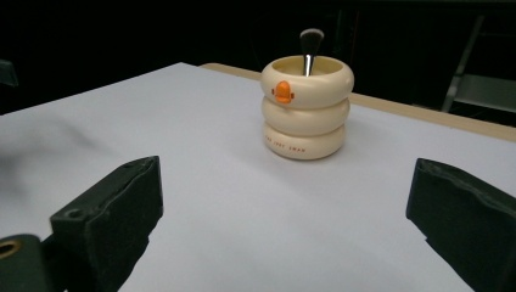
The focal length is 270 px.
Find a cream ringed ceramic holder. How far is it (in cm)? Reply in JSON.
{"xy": [306, 102], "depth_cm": 26.4}
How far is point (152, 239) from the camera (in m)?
0.224
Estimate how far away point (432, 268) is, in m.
0.187
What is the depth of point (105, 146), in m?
0.358
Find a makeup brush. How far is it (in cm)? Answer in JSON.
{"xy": [312, 34], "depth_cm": 30.5}
